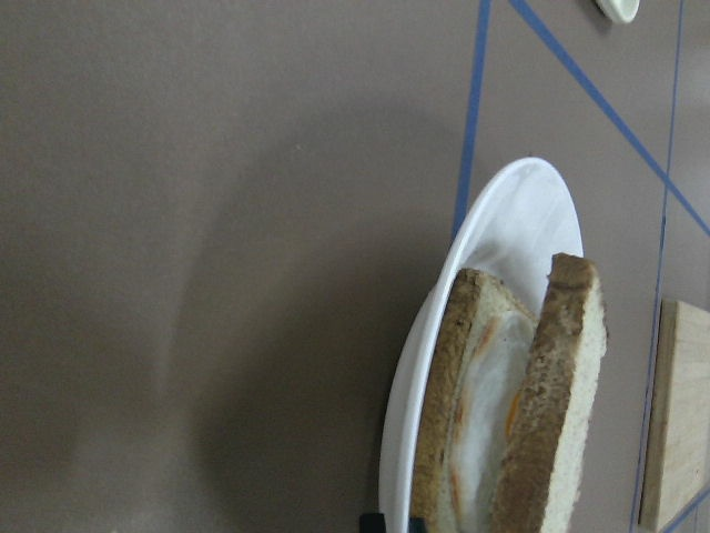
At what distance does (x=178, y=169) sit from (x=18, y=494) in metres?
0.089

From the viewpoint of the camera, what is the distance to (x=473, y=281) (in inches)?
7.61

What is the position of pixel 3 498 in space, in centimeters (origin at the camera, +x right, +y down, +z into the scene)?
(-8.0, 5.2, 11.7)

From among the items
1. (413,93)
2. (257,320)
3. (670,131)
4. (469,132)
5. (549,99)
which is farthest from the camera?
(670,131)

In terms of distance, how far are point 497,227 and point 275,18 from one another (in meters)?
0.121

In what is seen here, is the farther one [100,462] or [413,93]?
[413,93]

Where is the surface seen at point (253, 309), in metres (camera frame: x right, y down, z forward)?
(-0.032, 0.013, 0.164)

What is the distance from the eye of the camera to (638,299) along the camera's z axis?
0.491 metres

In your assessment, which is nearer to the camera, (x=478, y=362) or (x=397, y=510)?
(x=397, y=510)

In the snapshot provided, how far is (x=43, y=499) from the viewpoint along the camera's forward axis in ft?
0.404

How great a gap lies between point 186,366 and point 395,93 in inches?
5.26

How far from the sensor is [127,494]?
138 mm

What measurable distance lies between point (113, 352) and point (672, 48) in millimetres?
612

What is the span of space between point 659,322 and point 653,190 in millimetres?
147

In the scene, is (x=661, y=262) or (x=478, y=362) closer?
(x=478, y=362)

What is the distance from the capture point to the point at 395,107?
210 mm

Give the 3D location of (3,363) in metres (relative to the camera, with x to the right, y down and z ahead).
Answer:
(-0.079, 0.021, 0.116)

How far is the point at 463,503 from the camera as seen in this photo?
0.180m

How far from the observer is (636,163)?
0.460 metres

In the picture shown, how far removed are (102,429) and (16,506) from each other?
24 mm

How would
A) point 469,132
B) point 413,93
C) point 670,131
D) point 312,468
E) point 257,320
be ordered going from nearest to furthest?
point 257,320, point 312,468, point 413,93, point 469,132, point 670,131

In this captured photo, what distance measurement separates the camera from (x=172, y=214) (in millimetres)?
143

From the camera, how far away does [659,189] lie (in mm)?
527
